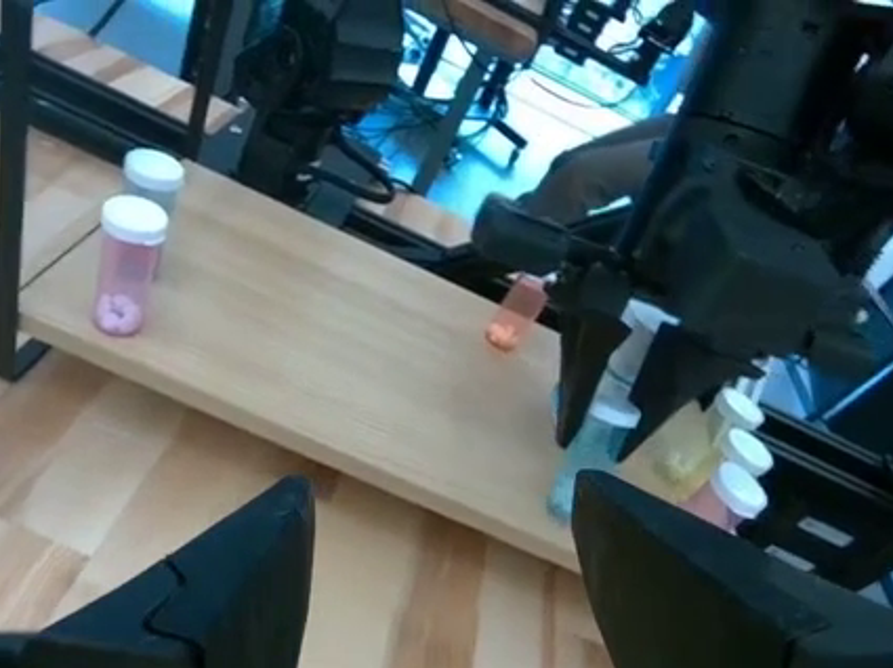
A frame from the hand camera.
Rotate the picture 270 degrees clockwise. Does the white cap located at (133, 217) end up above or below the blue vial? below
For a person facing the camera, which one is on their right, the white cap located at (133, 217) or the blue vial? the white cap
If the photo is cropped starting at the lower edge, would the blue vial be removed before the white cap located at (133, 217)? yes
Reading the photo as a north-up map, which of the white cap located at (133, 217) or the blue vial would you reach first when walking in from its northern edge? the white cap
